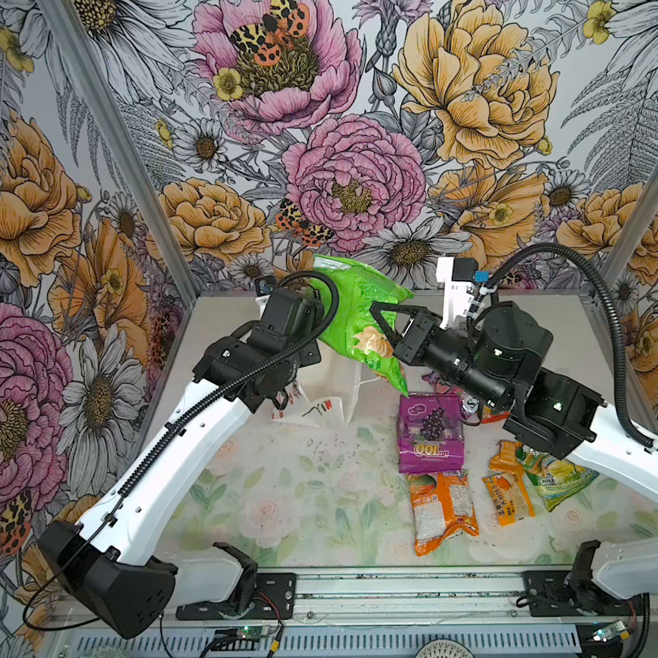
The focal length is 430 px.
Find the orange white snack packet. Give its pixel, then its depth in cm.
(443, 506), 81.2 cm
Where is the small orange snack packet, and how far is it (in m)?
(507, 490), 0.864 m
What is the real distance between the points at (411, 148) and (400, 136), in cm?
3.6
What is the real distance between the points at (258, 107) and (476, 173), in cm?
49.5
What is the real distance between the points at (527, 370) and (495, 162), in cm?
69.8
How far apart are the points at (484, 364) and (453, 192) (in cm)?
69.0
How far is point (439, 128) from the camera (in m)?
0.920
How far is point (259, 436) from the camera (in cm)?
94.0
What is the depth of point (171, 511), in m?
0.435
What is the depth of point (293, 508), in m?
0.853
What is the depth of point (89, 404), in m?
0.827
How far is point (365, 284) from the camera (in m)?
0.588
